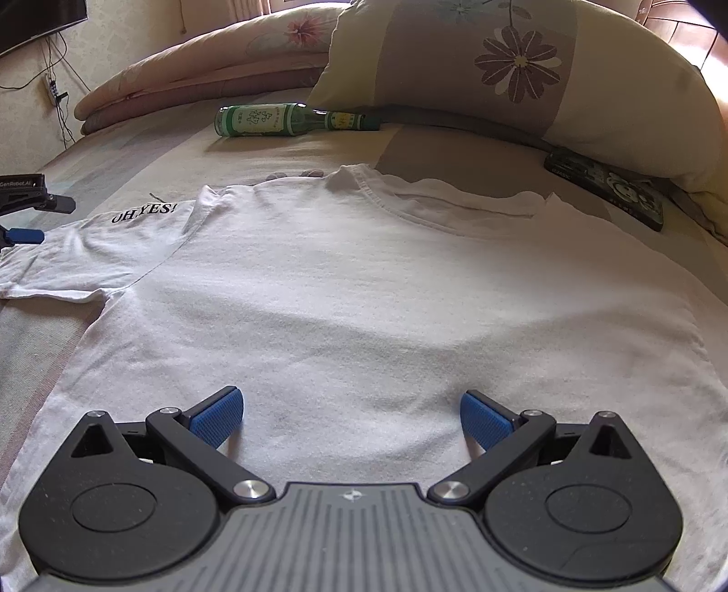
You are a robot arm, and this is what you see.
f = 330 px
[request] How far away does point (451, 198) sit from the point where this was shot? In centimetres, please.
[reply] I'd estimate 26.1 centimetres.
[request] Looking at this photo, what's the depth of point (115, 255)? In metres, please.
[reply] Maybe 0.257 metres.
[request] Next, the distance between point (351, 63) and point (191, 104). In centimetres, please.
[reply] approx 56.7 centimetres
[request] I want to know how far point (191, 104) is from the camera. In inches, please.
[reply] Point (191, 104) sits about 27.4 inches away.
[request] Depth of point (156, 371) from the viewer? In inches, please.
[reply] 6.7 inches.
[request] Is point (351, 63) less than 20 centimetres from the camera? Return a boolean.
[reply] false
